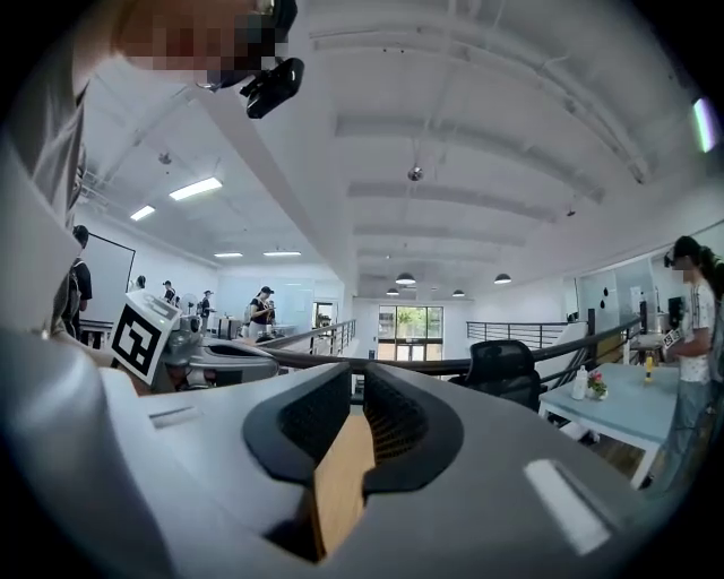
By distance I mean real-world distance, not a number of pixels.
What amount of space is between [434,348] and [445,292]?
8.155ft

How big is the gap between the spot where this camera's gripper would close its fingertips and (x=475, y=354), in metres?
0.725

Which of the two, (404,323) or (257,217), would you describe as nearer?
(257,217)

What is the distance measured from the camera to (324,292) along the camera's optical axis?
19.398ft

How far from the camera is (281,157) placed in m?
0.966

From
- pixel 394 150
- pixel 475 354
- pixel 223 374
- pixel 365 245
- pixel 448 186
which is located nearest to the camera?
pixel 223 374

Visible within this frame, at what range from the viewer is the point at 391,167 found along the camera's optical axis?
271.9 cm

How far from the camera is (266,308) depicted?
293.4 cm

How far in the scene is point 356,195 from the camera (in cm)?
331.2

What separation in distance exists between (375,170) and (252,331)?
11.929 ft

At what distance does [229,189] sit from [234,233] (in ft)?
7.828

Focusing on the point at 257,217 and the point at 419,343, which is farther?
the point at 419,343

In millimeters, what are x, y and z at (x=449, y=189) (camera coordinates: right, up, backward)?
(1909, 1985, -3109)

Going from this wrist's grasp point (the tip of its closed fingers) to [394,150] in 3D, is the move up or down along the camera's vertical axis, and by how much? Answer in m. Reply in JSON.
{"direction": "up", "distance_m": 2.175}

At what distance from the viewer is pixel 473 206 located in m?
3.263

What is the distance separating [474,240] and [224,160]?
6.418 meters

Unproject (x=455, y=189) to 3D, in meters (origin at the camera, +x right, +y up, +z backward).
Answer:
(2.016, 1.973, -3.059)

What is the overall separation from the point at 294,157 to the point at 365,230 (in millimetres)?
3683

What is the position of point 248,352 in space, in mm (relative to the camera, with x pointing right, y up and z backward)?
(-140, -87, -186)

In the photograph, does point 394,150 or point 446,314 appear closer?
point 394,150

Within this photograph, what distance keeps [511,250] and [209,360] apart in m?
7.434

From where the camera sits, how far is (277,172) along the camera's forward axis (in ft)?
3.300

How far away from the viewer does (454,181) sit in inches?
111.83

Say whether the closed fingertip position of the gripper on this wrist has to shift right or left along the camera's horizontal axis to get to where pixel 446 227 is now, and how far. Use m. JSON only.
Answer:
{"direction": "right", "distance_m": 2.494}

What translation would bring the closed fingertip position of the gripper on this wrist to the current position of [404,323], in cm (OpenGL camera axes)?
(188.6, -164.4, -678.8)

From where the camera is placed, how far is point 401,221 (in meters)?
4.358

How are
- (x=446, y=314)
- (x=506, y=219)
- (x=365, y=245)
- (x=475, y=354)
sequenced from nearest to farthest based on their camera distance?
(x=475, y=354), (x=506, y=219), (x=365, y=245), (x=446, y=314)
